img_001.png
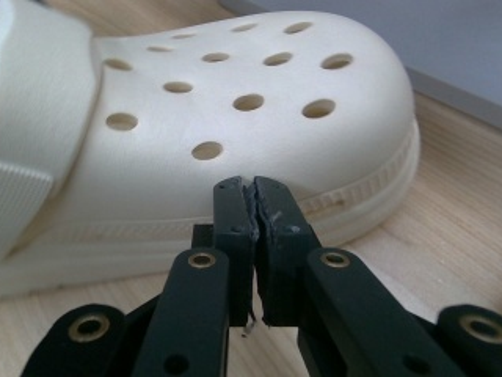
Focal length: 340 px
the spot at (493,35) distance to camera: 181 millimetres
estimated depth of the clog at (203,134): 111 millimetres
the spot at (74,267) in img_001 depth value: 137 millimetres
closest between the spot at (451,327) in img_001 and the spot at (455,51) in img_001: the spot at (451,327) in img_001
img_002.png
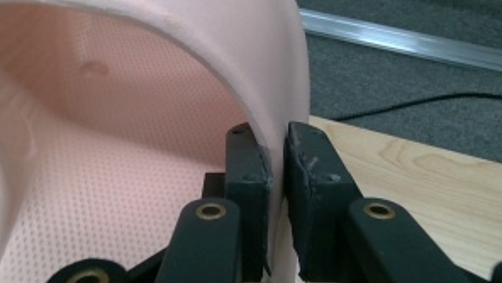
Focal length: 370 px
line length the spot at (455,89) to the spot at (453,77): 41 millimetres
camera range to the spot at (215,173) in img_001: 108 millimetres
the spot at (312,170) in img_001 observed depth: 111 millimetres
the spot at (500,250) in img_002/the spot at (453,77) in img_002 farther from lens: the spot at (453,77) in img_002
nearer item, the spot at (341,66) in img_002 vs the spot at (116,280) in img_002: the spot at (116,280) in img_002
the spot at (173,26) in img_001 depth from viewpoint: 241 millimetres
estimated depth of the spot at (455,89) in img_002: 1076 millimetres
